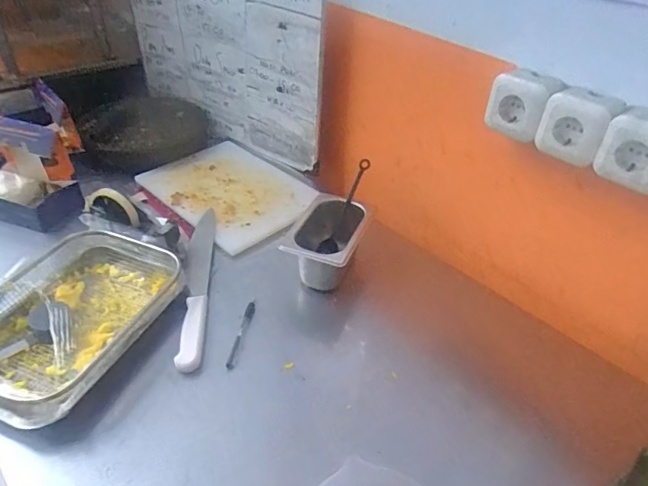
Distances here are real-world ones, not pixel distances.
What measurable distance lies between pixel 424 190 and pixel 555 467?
1.740ft

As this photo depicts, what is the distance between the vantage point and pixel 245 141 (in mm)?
1141

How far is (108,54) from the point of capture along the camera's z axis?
1.22 m

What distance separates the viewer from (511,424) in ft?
2.02

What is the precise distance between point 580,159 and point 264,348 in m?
0.51

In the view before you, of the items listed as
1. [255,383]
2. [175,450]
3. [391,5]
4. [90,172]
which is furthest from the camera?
[90,172]

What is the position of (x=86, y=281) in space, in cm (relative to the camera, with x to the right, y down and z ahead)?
(-38.4, 6.2, 75.2)

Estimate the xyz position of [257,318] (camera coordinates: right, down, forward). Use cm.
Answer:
(-10.4, 11.7, 72.6)

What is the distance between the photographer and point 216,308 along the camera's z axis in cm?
72.8

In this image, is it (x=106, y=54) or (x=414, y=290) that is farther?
(x=106, y=54)

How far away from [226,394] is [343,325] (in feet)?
0.68

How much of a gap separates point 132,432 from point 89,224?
1.228 feet

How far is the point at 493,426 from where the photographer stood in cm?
61.1

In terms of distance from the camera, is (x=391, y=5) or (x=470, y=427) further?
(x=391, y=5)

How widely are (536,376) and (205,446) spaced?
470mm

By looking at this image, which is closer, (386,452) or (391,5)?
(386,452)

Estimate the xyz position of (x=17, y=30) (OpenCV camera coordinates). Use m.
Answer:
(-0.778, -0.539, 1.182)

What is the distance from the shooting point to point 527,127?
646 millimetres

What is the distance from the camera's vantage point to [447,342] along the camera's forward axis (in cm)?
69.6

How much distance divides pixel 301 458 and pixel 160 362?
23.8 centimetres

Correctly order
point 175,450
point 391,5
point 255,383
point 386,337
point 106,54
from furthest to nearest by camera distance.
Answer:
point 106,54 → point 391,5 → point 386,337 → point 255,383 → point 175,450

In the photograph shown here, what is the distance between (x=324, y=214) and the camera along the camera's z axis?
82.6cm

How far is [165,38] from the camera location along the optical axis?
1.14 meters
